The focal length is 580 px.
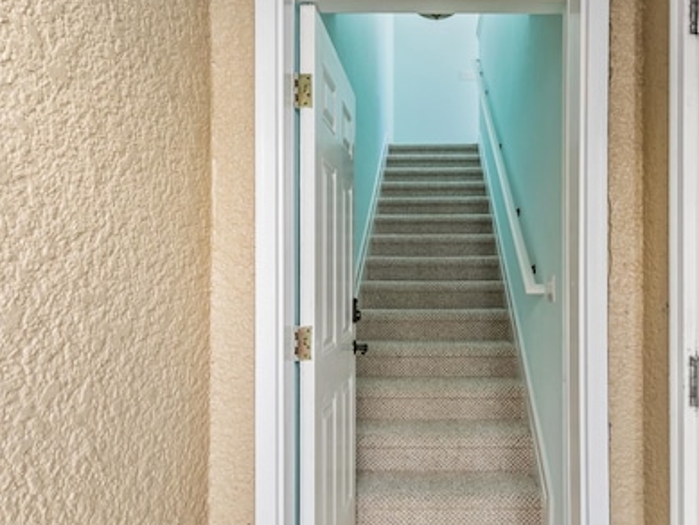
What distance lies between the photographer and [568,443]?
1.41 m

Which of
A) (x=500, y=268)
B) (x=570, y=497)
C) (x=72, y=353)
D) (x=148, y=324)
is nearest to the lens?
(x=72, y=353)

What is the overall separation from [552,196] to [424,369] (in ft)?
4.04

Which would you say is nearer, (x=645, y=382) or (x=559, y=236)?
(x=645, y=382)

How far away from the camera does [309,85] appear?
1567 mm

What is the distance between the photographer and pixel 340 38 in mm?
2982

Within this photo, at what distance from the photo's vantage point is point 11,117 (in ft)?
2.52

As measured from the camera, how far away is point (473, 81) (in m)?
5.54

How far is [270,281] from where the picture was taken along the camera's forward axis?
4.60ft

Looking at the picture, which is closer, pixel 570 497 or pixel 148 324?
pixel 148 324

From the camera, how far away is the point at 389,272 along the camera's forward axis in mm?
3919

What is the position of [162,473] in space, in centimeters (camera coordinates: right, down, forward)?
(-35, 41, 117)

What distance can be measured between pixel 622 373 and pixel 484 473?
59.5 inches

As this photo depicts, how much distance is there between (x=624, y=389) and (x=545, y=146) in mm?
1396

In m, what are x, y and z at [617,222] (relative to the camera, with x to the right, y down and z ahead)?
(0.63, -0.09, 1.29)

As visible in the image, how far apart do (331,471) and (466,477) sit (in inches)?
39.3

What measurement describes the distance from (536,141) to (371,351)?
1376 millimetres

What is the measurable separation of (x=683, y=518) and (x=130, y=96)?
1.26 meters

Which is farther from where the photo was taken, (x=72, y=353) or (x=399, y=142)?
(x=399, y=142)

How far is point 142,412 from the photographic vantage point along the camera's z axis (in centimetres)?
109

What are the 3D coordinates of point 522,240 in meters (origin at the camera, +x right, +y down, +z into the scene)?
(0.88, -0.11, 2.88)

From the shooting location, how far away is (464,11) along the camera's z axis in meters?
1.60

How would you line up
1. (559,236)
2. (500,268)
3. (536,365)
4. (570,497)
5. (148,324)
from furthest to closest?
(500,268) > (536,365) > (559,236) > (570,497) > (148,324)
